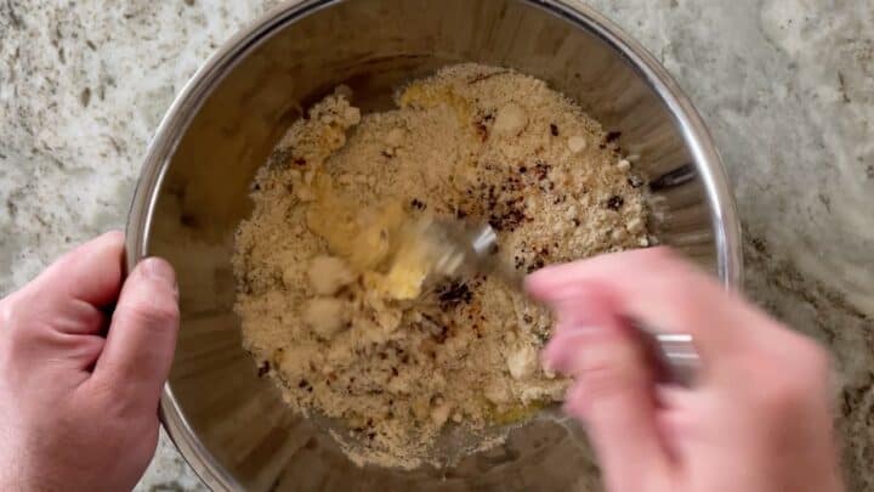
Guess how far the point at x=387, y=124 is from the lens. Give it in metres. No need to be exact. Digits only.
0.59
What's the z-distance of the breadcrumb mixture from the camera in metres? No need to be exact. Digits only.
0.56
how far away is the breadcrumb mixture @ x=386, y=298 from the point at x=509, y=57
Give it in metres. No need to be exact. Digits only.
0.13
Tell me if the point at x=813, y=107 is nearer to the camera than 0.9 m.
yes
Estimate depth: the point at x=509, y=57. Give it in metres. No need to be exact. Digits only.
0.58
